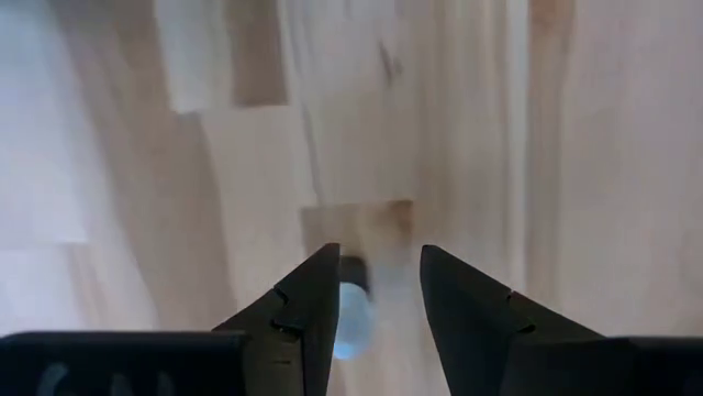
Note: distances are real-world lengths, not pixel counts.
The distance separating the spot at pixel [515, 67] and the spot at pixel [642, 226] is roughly 8.1 centimeters.
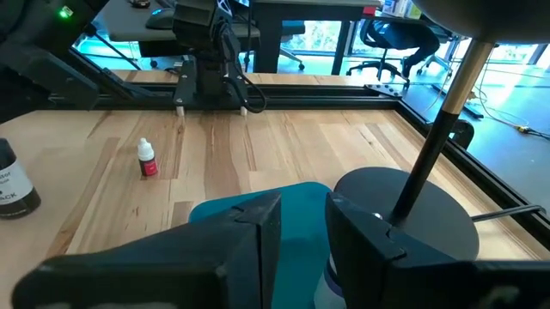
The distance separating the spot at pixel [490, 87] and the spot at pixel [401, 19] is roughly 206.8 centimeters.
